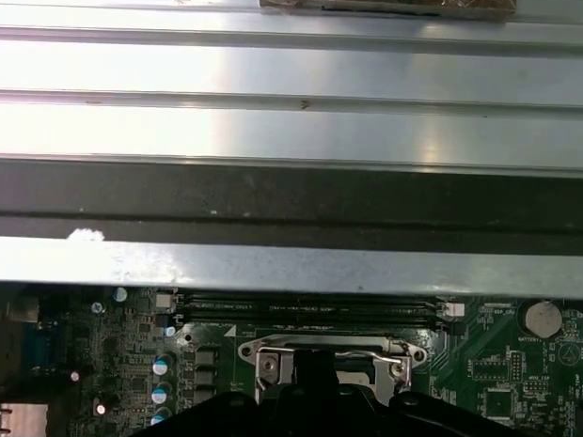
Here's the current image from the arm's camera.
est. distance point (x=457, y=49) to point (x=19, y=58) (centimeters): 27.5
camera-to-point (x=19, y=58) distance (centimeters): 23.0
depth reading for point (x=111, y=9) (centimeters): 23.3
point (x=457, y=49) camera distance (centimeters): 23.8
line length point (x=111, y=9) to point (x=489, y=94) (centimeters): 24.5
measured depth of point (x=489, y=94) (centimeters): 23.7
